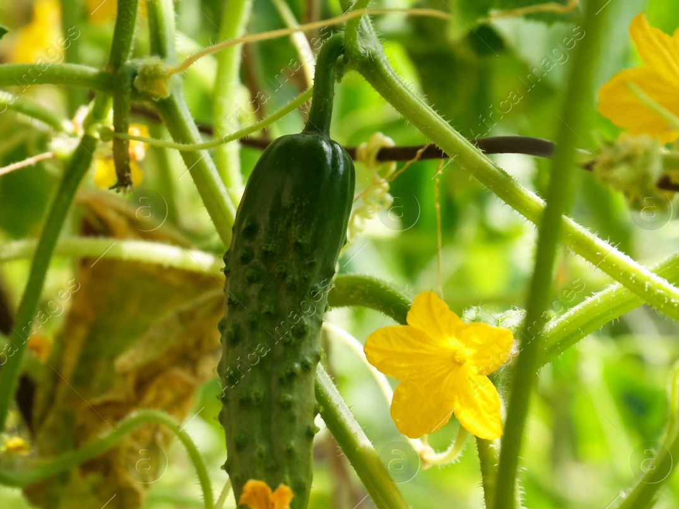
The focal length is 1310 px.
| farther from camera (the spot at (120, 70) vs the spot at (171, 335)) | The spot at (171, 335). |
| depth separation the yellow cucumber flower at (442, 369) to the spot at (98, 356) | 121 mm. |
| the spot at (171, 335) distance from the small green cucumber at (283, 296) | 116 mm. |
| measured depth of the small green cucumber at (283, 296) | 324 mm. |
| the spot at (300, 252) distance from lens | 328 mm. |
